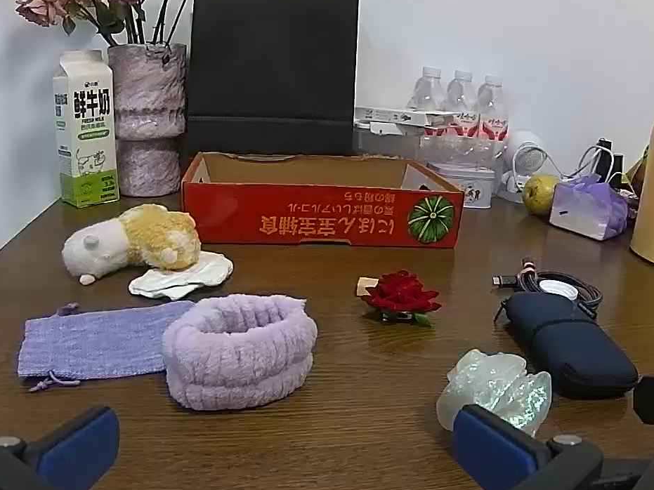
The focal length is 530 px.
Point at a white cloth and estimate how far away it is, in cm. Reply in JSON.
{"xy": [180, 279], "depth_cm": 45.8}
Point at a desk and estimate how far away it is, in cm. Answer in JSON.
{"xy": [325, 486], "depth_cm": 25.4}
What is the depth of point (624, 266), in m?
0.590
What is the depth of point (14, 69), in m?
0.791
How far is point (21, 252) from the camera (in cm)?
54.7
